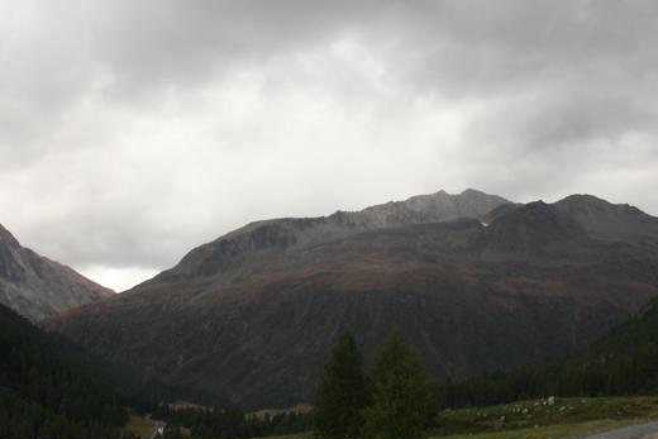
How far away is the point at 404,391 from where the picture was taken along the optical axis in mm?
52215

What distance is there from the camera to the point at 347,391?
242ft

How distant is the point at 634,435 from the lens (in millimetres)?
43014

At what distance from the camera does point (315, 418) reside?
242 feet

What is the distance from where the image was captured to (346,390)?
73856 mm

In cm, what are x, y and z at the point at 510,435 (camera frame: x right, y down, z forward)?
(1369, 1635, 5233)

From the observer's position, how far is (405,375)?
53.6 meters

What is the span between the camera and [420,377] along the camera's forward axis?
53.6m

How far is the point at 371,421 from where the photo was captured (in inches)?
2098

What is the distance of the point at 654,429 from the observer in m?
44.9
